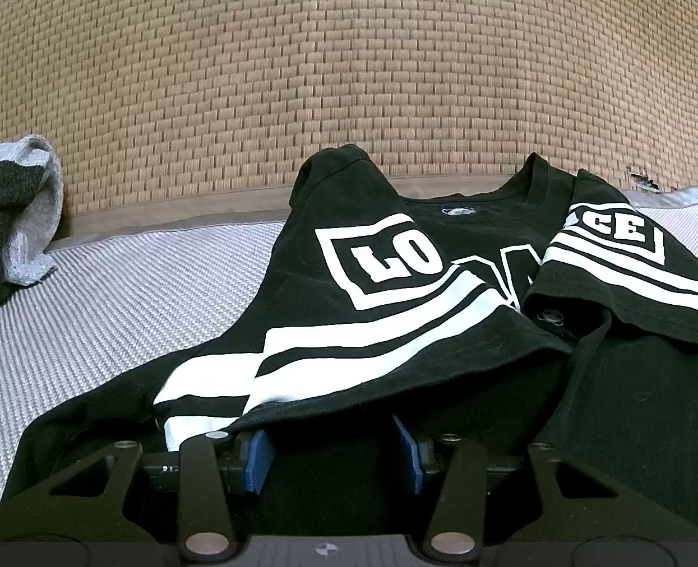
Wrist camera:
Q1. Distance to the spot at pixel x=294, y=66 exceeds distance to the black T-shirt near x=451, y=305 by how much, in m? Just the number.
A1. 0.154

Q2. Distance to the spot at pixel x=213, y=222 exceeds distance to the silver-grey woven mat near x=59, y=327 by how much, in m? Just the number.
A2. 0.129

Q3. Distance to the spot at pixel x=499, y=15 exceeds distance to the spot at pixel x=613, y=303 by how much, in m? Just the number.
A3. 0.167

Q4. Can you tell how far the spot at pixel x=160, y=99 is from the camera, in m? Just the number.
A4. 0.341

Q5. Measure how far the silver-grey woven mat near x=59, y=327 and the black T-shirt near x=451, y=305 are from each other. Report lengths in m. Just the number.
A5. 0.220

